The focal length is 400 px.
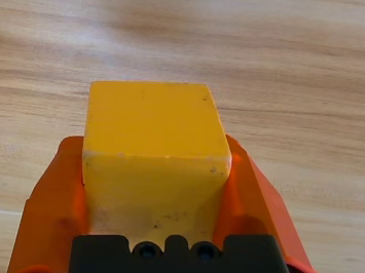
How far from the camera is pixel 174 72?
0.227m

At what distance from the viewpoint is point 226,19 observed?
21.5cm

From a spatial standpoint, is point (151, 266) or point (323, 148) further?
point (323, 148)

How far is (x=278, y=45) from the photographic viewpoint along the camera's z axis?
225 millimetres

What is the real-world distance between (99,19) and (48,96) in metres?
0.055

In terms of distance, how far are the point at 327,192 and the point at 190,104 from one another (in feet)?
0.566

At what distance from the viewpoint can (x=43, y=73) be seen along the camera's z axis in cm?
22.0

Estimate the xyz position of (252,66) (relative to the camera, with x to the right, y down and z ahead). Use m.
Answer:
(0.038, -0.039, 0.230)

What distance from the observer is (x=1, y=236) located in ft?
0.906

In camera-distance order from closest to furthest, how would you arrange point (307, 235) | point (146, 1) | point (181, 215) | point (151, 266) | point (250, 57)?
1. point (151, 266)
2. point (181, 215)
3. point (146, 1)
4. point (250, 57)
5. point (307, 235)

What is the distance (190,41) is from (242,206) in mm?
128

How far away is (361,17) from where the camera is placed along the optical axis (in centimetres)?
22.2

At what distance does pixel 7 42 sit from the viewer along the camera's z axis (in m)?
0.209

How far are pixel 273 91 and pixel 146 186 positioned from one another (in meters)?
0.138

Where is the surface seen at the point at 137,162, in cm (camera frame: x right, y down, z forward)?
(-1.3, 0.8, 11.9)

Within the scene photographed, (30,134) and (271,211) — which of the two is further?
(30,134)

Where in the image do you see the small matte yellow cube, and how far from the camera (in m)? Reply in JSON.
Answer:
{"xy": [154, 140], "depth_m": 0.124}

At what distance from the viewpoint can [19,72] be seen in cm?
21.8
